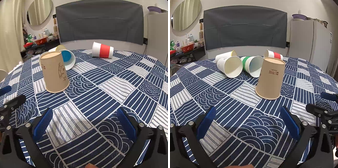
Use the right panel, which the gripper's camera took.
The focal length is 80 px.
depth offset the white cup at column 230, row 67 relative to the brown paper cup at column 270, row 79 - 0.093 m
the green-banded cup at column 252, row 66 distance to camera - 0.309 m
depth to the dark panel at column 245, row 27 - 0.815 m
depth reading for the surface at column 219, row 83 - 0.235 m
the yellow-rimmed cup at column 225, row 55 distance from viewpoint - 0.315 m
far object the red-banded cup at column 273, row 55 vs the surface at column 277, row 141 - the red-banded cup at column 273, row 55
